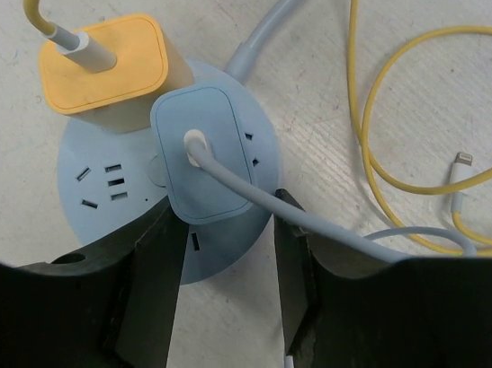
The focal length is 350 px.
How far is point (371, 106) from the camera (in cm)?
17.1
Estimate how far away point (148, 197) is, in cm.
14.9
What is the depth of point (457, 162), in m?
0.168
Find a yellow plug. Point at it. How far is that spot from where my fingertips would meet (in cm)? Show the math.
Where the fingertips would meet: pixel (231, 197), depth ≈ 14.9 cm
Yellow plug: pixel (115, 98), depth ≈ 11.9 cm
Forward = object depth − fingertip depth = 11.9 − 14.9 = -3.0 cm
Right of the fingertips ≈ -3.8 cm
Down from the fingertips ≈ -3.7 cm
Straight-line distance = √(forward² + right² + down²) = √((-3.0)² + (-3.8)² + (-3.7)²) = 6.1 cm
